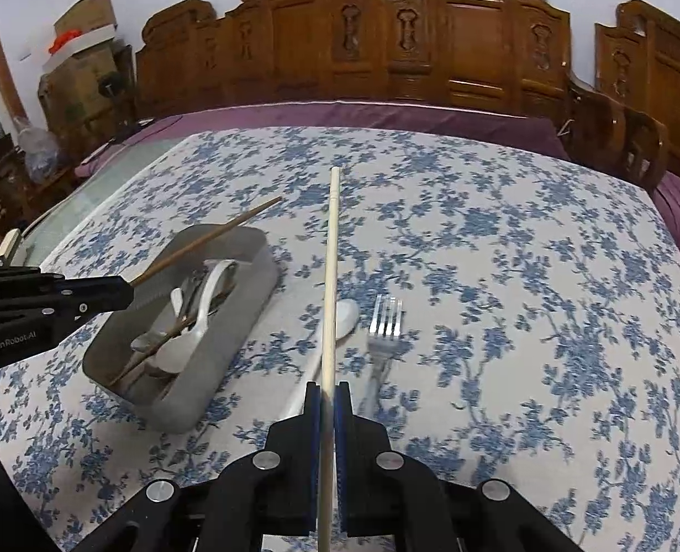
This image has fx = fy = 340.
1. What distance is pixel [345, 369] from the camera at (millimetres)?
roughly 276 mm
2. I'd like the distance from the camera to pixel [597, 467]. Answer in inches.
roughly 7.0 in
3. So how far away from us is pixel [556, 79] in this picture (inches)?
roughly 33.9 in
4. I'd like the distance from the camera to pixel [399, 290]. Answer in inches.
roughly 13.0 in
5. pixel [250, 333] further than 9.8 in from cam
yes
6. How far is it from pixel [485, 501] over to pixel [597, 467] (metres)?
roughly 0.234 m
